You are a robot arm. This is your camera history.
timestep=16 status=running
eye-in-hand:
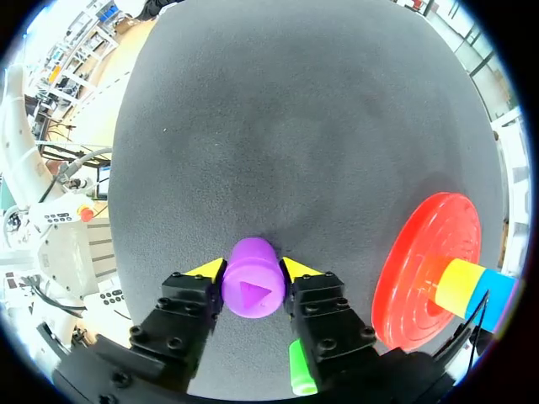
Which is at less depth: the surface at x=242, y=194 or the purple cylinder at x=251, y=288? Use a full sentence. Between the purple cylinder at x=251, y=288 and the surface at x=242, y=194, the nearer to the camera turns out to be the purple cylinder at x=251, y=288.
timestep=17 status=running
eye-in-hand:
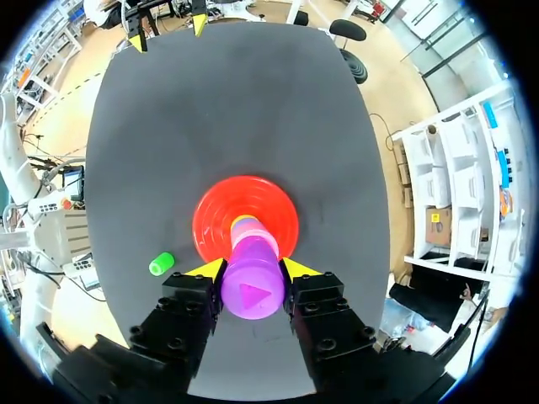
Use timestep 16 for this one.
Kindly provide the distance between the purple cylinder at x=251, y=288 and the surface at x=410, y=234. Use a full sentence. Measured point to point, the purple cylinder at x=251, y=288 and the surface at x=410, y=234 are 123mm apart.
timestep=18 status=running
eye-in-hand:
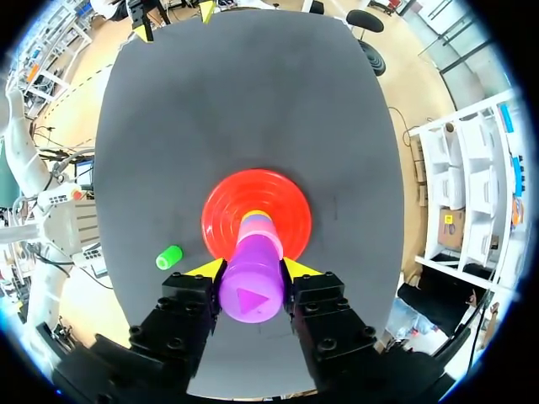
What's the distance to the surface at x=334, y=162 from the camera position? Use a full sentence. The z-distance from the camera to the surface at x=334, y=162 is 283mm.
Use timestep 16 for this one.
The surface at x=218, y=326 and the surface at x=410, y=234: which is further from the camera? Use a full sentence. Comparing the surface at x=410, y=234 and the surface at x=218, y=326, the more distant object is the surface at x=218, y=326.
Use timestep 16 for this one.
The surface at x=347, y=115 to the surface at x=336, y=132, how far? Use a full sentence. The distance from the surface at x=347, y=115 to the surface at x=336, y=132 is 21mm.
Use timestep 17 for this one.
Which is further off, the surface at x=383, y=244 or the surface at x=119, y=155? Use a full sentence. When the surface at x=383, y=244 and the surface at x=119, y=155 are compared by camera distance, the farther is the surface at x=383, y=244.
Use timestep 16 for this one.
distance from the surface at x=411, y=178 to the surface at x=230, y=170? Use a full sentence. The actual distance between the surface at x=411, y=178 and the surface at x=230, y=170 is close to 151mm.
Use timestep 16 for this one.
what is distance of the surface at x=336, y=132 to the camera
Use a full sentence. In camera coordinates, the surface at x=336, y=132 has a depth of 121mm.
